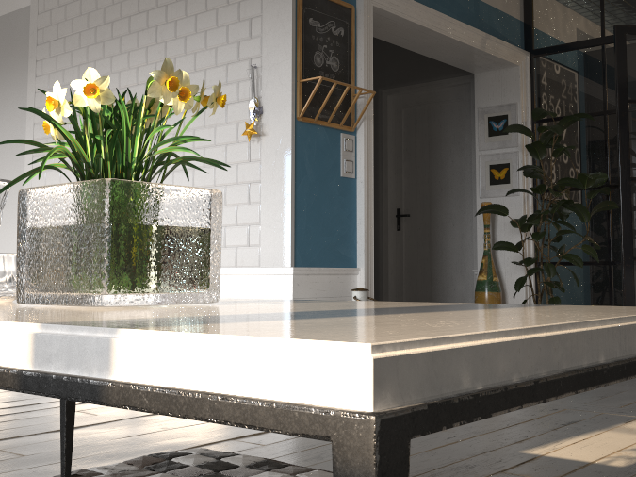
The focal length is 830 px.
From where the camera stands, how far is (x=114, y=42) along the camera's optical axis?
5656 millimetres

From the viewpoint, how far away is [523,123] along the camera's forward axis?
21.6 ft

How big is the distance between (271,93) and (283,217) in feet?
2.31

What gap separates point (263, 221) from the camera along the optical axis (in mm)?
4665

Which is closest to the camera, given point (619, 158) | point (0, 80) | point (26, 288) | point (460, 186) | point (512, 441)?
point (26, 288)

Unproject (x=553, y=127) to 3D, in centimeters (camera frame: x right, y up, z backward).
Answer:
(166, 78, -578)

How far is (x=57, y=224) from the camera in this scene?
1190 millimetres

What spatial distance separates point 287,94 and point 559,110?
9.34ft

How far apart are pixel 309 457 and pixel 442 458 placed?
403 millimetres

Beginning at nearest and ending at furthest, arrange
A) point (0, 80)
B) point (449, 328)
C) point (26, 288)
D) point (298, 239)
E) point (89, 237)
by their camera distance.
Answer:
point (449, 328), point (89, 237), point (26, 288), point (298, 239), point (0, 80)

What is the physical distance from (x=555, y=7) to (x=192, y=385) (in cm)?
654

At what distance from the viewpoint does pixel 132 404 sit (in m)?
0.67

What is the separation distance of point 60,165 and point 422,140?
651cm

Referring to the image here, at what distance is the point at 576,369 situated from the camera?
75 centimetres

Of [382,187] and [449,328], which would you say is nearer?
[449,328]

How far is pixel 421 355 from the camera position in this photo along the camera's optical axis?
0.57 metres

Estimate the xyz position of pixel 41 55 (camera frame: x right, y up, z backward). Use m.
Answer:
(-2.05, 1.37, -6.25)

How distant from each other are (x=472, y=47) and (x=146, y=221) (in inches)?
207

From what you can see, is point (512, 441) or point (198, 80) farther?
point (198, 80)

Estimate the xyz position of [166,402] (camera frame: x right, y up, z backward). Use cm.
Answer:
(-11, -12, -64)

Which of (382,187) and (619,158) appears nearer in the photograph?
(619,158)

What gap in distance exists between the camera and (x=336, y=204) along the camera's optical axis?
4.83m

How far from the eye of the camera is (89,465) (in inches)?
99.7
